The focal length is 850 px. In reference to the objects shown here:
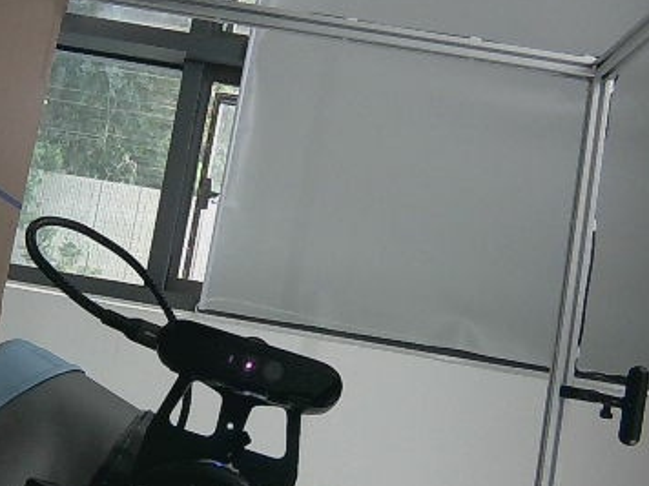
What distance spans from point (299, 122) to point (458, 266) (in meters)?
0.68

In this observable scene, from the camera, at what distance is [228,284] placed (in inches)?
104.60

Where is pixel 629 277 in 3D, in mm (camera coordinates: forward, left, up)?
(2787, -970, -112)

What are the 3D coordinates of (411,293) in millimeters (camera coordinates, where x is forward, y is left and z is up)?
(2694, -271, -162)

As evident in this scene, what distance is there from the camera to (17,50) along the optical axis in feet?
4.00

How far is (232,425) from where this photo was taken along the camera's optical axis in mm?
396

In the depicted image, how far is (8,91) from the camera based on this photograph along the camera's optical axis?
3.950ft

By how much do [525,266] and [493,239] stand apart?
13.4 centimetres

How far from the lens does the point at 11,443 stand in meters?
0.45

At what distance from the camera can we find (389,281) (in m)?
2.69

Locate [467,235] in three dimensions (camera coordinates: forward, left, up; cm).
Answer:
(273.0, -45.1, 2.2)

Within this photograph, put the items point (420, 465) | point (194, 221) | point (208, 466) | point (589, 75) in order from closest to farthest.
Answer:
1. point (208, 466)
2. point (589, 75)
3. point (420, 465)
4. point (194, 221)

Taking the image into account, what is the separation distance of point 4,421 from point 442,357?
7.368 ft

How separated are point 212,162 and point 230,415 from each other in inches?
100.99

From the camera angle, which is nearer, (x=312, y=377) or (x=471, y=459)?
(x=312, y=377)

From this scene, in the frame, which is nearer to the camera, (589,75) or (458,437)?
(589,75)

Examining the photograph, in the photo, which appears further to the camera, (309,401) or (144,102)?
(144,102)

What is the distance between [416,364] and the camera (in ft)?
8.51

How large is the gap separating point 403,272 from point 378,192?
0.27 meters

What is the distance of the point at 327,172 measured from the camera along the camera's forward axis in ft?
8.91

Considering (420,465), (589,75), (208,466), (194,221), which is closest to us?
(208,466)

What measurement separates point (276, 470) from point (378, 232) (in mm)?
2324

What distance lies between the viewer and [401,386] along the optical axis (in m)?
2.58
